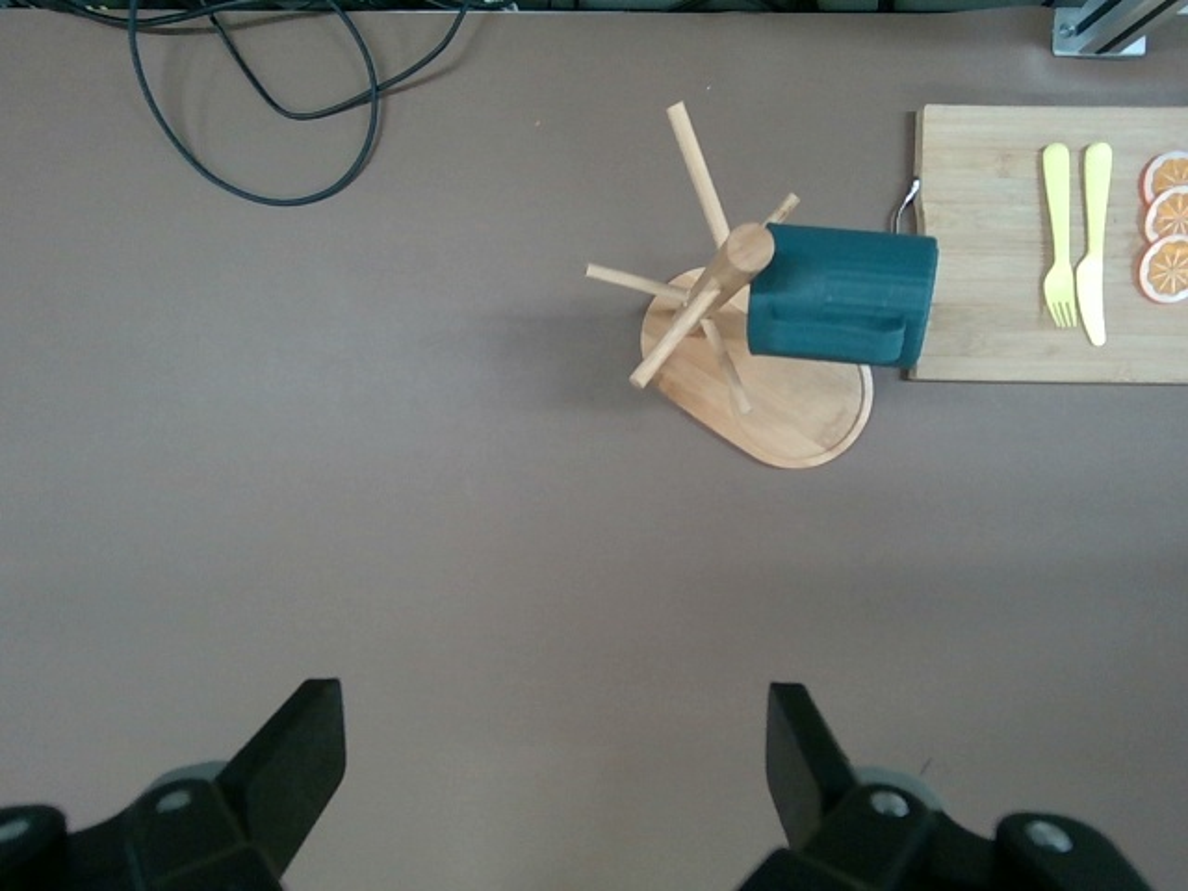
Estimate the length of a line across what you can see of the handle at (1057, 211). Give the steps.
Real size ~ 10.2 cm
Opposite edges: (1057, 143), (1057, 262)
Apparent size = 262 - 143 = 119 px
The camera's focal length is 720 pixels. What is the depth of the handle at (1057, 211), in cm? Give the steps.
Depth = focal length * real size / apparent size = 720 * 10.2 / 119 = 61.7 cm
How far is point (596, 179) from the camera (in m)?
0.64
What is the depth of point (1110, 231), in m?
0.62
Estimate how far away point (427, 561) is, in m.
0.66
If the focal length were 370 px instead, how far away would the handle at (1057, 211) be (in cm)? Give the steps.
Depth = focal length * real size / apparent size = 370 * 10.2 / 119 = 31.7 cm
